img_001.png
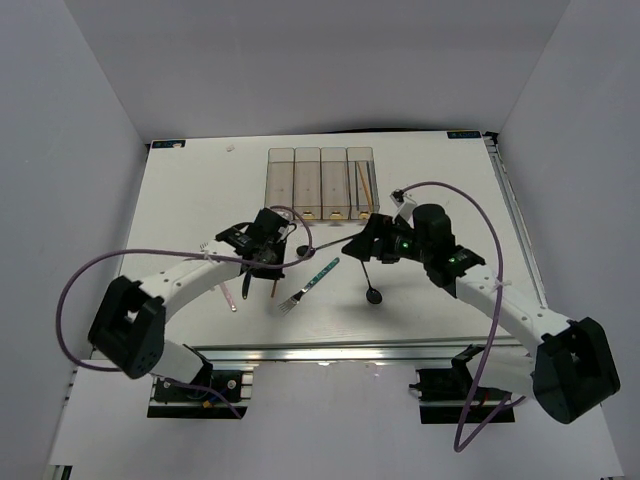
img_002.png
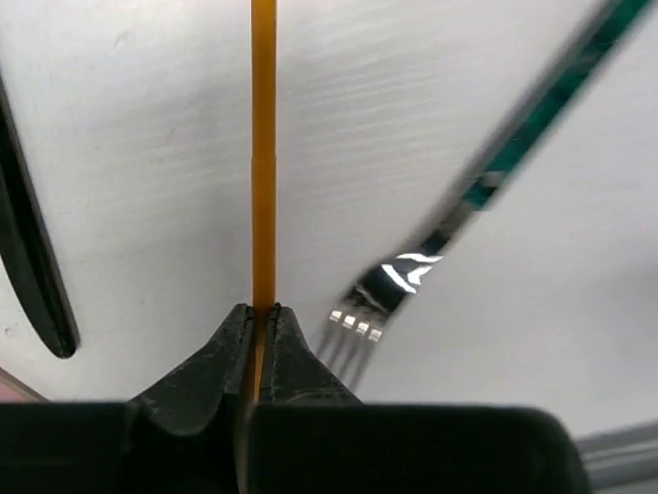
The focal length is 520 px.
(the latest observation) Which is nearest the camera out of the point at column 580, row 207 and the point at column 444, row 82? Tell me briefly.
I'd say the point at column 444, row 82.

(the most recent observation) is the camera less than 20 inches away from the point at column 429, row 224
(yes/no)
yes

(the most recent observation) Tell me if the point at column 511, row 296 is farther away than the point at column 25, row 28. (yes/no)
yes

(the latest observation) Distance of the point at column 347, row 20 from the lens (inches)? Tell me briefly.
The point at column 347, row 20 sits about 6.9 inches away.

